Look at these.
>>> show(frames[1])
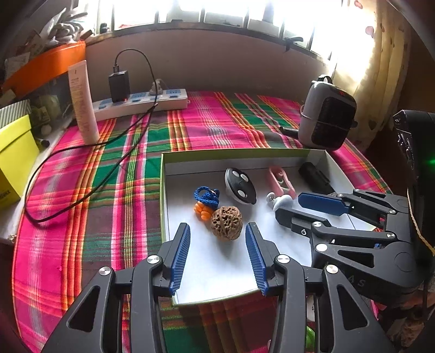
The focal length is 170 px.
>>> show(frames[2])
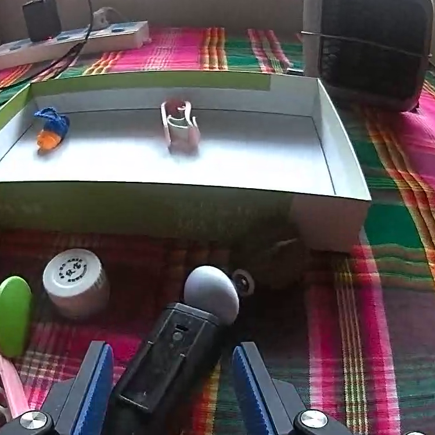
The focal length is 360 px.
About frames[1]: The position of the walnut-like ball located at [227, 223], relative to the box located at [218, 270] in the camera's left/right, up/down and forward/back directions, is 0.01 metres right, 0.04 metres up and 0.00 metres forward.
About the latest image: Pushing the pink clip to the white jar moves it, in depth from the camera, closer
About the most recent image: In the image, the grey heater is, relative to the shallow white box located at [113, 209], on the right.
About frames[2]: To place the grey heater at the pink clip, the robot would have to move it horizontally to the left in the image.
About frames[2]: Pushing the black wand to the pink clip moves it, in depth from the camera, farther
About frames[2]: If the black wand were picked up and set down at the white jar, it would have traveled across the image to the left.
